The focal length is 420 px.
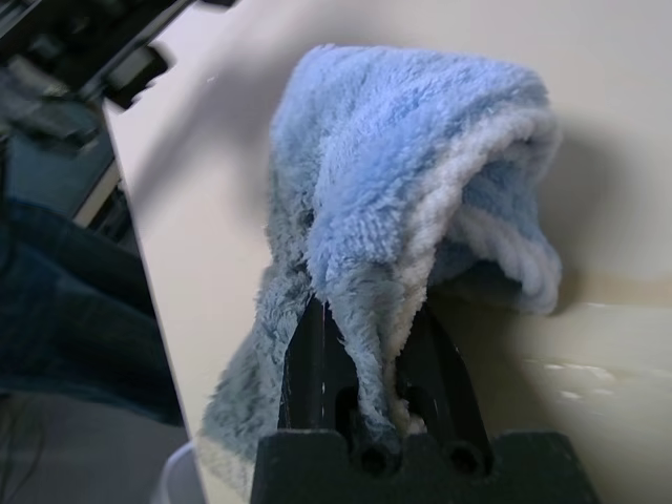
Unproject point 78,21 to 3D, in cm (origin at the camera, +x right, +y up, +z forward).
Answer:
(-10.7, 9.7, 17.3)

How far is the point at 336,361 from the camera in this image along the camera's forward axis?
3.19 inches

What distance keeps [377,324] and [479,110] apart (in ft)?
0.155

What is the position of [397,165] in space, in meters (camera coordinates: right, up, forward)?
(0.014, 0.018, 0.086)

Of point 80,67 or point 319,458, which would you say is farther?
point 80,67

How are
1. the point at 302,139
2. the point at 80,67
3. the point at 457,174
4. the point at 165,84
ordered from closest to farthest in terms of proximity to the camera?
the point at 457,174 < the point at 302,139 < the point at 80,67 < the point at 165,84

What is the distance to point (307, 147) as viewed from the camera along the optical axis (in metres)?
0.116

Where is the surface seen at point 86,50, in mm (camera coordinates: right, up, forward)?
(-104, 86, 175)

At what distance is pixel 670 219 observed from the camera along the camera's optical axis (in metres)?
0.085

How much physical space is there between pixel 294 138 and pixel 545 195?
69 millimetres

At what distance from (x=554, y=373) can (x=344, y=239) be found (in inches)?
2.21

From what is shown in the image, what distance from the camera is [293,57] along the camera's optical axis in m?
0.223

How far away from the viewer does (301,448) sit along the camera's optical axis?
6.1 centimetres

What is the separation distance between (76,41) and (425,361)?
19.1 centimetres

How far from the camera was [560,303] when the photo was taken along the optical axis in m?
0.096

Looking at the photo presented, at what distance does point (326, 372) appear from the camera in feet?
0.257

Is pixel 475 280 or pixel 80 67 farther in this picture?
pixel 80 67

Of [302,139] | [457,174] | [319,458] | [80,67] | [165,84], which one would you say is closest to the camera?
[319,458]

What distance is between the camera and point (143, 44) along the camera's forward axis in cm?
19.8

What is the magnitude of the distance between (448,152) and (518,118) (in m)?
0.015

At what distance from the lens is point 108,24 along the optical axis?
0.181 metres

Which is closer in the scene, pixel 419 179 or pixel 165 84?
pixel 419 179
